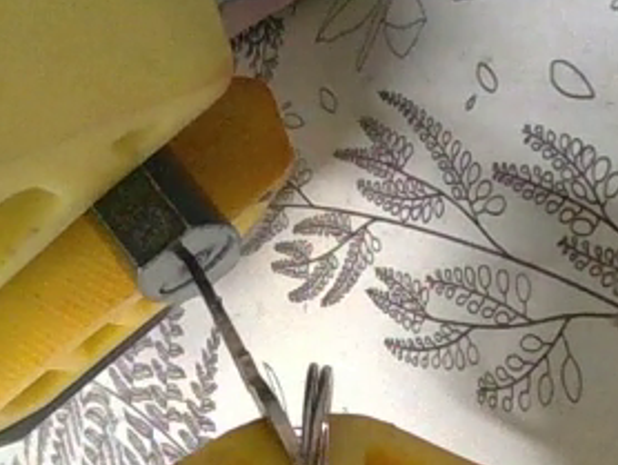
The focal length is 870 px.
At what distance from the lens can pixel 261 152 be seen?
12.1 cm

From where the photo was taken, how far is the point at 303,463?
8.2 centimetres

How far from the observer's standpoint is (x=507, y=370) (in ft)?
0.347

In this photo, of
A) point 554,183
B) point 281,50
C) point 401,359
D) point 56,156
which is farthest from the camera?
point 281,50

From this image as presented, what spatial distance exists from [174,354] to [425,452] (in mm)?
106

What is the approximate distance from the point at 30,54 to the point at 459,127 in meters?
0.057

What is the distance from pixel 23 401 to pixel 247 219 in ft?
0.139

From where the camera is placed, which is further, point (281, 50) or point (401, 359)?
point (281, 50)

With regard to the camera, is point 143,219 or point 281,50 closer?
point 143,219

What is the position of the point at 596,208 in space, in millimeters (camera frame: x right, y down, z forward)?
(31, -3, 95)

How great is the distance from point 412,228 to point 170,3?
4.8 cm

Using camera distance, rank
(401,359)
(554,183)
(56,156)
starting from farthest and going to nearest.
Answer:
1. (401,359)
2. (554,183)
3. (56,156)

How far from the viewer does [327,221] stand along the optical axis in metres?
0.137

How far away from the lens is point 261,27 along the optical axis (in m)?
0.153

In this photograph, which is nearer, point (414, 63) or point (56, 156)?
point (56, 156)

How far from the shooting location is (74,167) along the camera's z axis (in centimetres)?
8.2

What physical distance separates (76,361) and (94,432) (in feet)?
0.317

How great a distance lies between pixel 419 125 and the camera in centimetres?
11.9

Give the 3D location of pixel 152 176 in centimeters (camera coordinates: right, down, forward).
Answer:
(-1.7, -0.6, 9.4)

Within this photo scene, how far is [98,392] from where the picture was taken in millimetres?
217

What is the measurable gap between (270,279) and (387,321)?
32 mm

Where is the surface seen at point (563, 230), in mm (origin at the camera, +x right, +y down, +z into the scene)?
(29, 0, 98)

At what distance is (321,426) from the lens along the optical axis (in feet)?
0.291
